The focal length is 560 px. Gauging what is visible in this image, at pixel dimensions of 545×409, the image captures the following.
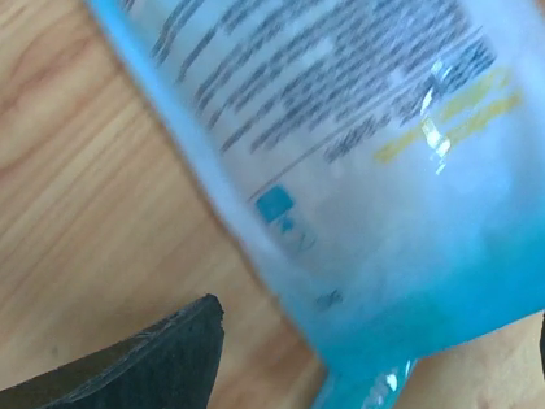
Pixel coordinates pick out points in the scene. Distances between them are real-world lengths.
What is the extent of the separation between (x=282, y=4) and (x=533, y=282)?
79 mm

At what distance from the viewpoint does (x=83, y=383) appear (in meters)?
0.093

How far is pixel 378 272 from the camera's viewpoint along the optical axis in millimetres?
127

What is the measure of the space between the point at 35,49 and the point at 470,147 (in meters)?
0.120

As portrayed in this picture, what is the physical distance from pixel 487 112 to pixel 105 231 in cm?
10.5

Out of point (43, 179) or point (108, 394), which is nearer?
point (108, 394)

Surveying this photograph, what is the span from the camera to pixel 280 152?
13.1cm

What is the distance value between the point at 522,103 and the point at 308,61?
0.046 m

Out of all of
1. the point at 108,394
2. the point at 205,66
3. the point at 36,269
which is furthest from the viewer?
the point at 36,269

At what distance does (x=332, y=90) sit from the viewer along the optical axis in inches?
4.76

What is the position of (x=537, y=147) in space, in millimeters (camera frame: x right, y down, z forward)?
(53, -12, 106)

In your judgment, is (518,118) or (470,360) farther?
(470,360)

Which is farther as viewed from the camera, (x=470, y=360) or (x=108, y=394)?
(x=470, y=360)

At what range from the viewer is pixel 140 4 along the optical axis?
0.147m

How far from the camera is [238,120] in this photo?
13.6cm

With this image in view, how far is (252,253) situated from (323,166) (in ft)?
0.124

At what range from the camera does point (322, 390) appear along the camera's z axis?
157mm

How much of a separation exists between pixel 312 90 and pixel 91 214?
73 mm

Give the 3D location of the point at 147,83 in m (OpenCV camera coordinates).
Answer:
(-0.032, -0.032, 0.161)

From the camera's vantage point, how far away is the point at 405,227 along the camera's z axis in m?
0.120

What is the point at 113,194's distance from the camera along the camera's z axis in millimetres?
163

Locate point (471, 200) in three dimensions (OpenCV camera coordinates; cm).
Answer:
(4.2, -0.1, 11.3)

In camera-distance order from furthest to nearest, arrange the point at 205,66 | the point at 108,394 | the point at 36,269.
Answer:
1. the point at 36,269
2. the point at 205,66
3. the point at 108,394
